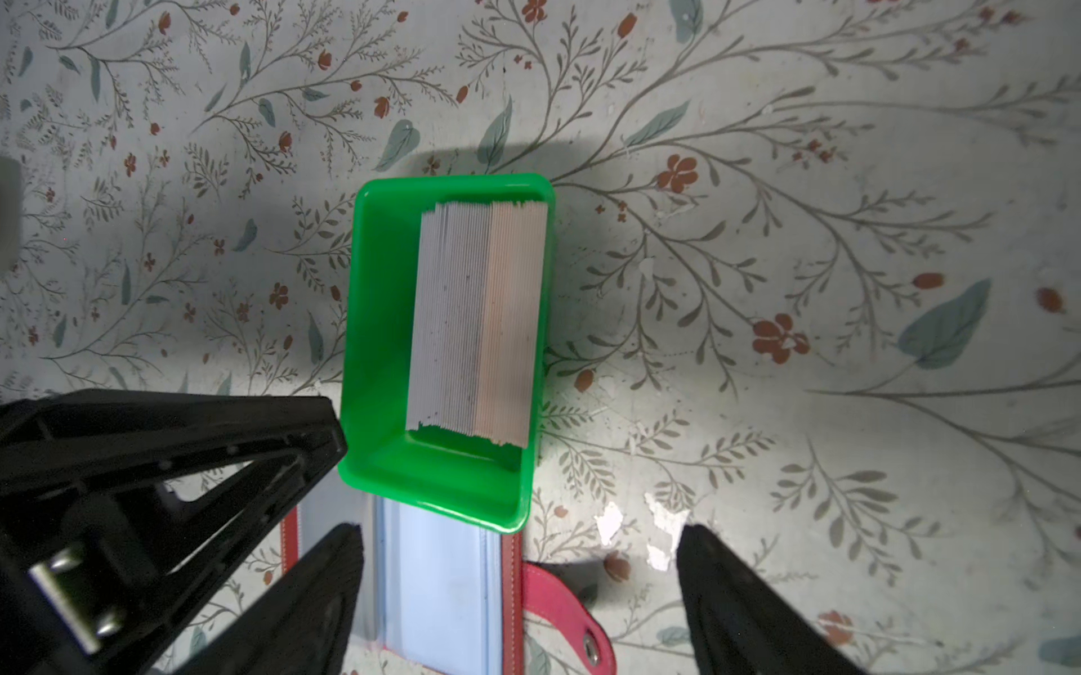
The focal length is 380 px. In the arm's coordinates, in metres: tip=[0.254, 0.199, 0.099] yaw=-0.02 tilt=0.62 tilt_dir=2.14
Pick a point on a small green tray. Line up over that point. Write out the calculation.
Small green tray: at (463, 476)
Where the gripper would land: (588, 452)
Offset right in the image ≈ -0.055 m
Offset up in the image ≈ -0.010 m
Image right, in the arm's axes = (cos(yaw), sin(yaw)) = (cos(-0.02), sin(-0.02)) = (1.000, -0.020)
Image up, in the arm's axes = (-sin(yaw), cos(yaw)) = (0.020, 1.000)
Move = offset right × image right + offset up × image up = -0.055 × (1.000, -0.020) + (-0.010) × (0.020, 1.000) = (-0.055, -0.009) m
Goal = tip + move = (0.254, 0.199) + (-0.055, -0.009) = (0.199, 0.190) m
Length of the move = √((-0.055)² + (-0.009)²) = 0.056 m
Lined up before moving (within 0.02 m)? 0.056 ≥ 0.02, so no
